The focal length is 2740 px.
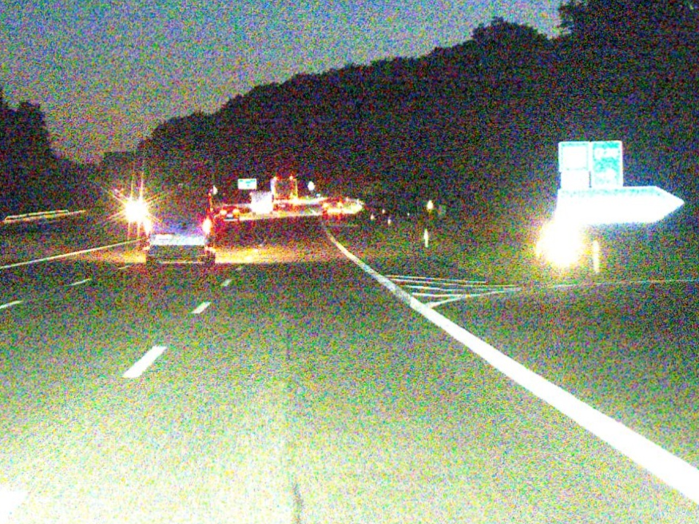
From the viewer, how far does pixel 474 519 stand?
14.0 m

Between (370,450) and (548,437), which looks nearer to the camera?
(370,450)

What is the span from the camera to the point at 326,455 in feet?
58.8

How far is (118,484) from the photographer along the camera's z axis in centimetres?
1591

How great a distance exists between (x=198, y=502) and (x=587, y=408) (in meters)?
8.33

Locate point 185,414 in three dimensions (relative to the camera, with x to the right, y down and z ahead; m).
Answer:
(-1.29, 1.20, 21.62)

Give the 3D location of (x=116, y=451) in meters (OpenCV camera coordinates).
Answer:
(-1.54, 1.25, 18.09)

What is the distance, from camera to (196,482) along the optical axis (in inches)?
633

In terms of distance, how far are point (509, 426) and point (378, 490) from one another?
5184 millimetres

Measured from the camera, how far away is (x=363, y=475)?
1650cm

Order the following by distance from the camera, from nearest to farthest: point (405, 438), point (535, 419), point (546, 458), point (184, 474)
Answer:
point (184, 474) → point (546, 458) → point (405, 438) → point (535, 419)

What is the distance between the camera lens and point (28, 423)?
2045 centimetres

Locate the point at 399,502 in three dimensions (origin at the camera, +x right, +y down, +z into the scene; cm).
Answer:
(27, 130, 1495)

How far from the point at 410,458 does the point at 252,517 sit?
3.59 meters

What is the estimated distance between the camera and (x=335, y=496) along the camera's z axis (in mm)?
15199

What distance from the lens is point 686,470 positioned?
17.1 meters

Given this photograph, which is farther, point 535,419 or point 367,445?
point 535,419

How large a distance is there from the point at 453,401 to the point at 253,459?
617 cm

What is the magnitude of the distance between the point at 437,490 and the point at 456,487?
27cm

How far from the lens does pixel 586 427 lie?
2065 centimetres

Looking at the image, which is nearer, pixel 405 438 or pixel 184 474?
pixel 184 474

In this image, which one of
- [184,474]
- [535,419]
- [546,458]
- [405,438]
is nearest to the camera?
[184,474]

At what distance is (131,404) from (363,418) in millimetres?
2571
